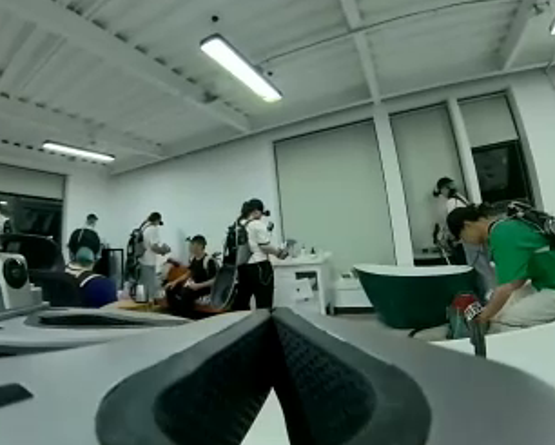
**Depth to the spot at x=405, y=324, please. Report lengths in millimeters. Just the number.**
2818

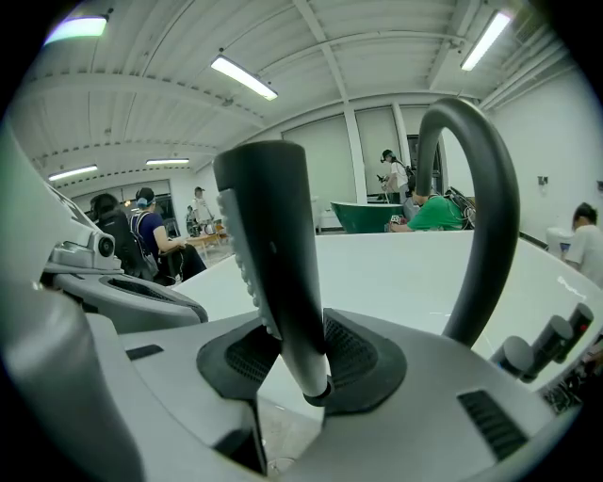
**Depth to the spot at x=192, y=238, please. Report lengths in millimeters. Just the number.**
2667

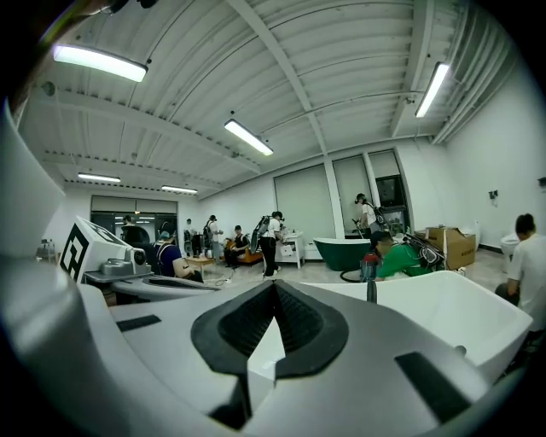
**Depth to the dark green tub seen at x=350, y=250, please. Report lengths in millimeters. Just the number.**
2296

